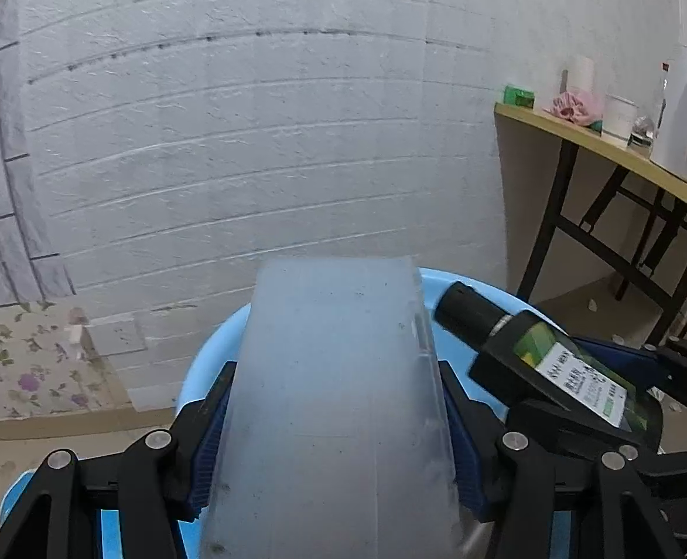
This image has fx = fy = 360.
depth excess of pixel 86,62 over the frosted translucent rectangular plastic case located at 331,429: 0.270 metres
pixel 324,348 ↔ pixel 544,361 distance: 0.084 metres
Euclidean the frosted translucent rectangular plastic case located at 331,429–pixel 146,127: 0.543 metres
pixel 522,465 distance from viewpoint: 0.063 metres
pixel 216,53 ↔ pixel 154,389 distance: 0.716 metres
